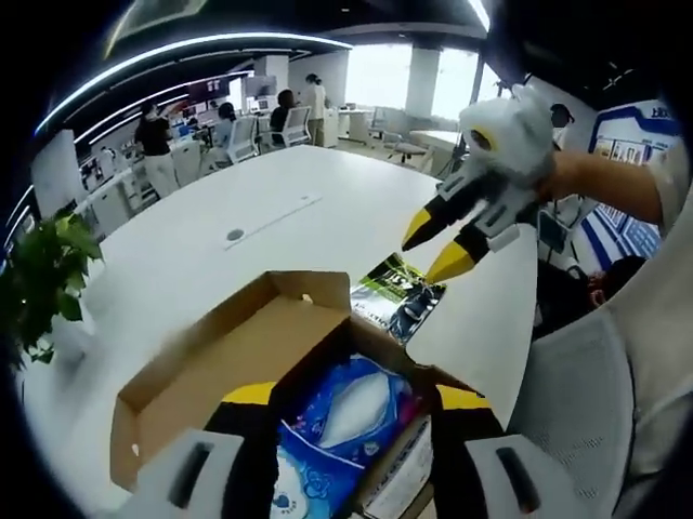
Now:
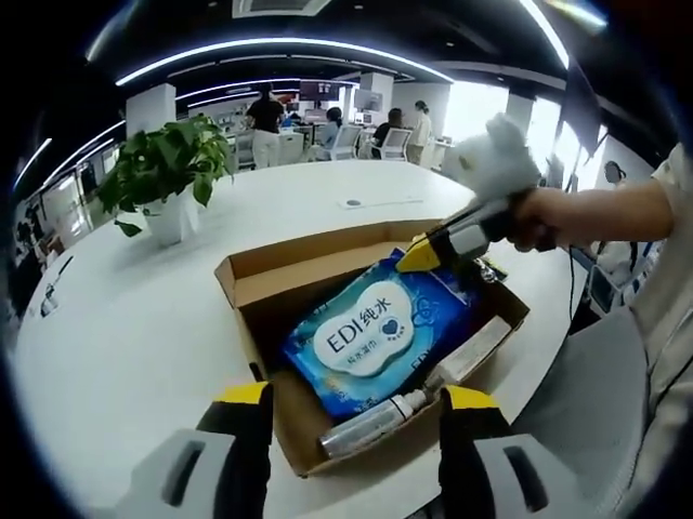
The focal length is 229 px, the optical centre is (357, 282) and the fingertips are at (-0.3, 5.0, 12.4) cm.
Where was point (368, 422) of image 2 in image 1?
out of view
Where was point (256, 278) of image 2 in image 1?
[154, 406]
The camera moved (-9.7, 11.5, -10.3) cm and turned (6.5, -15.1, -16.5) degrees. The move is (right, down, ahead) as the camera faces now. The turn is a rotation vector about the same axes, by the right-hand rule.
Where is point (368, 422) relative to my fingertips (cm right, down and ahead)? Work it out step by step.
Match in image 1: out of view, so can't triangulate
Depth by eye ≈ 17.8 cm
Right of the camera ≈ 1.0 cm
Down from the camera ≈ 12.6 cm
Offset = (right, down, depth) - fingertips = (1.0, 12.6, 17.8) - (-0.3, 5.0, 12.4) = (1.3, 7.6, 5.4) cm
Would closing now pinch that exact spot? no
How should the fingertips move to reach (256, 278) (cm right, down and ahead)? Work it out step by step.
Match in image 1: (154, 406)
Lens distortion: too large to triangulate
Depth by eye ≈ 30.0 cm
Right of the camera ≈ -14.3 cm
Down from the camera ≈ -0.6 cm
Offset = (right, down, depth) - fingertips = (-14.3, -0.6, 30.0) - (-0.3, 5.0, 12.4) = (-14.0, -5.6, 17.6) cm
Would closing now pinch that exact spot? no
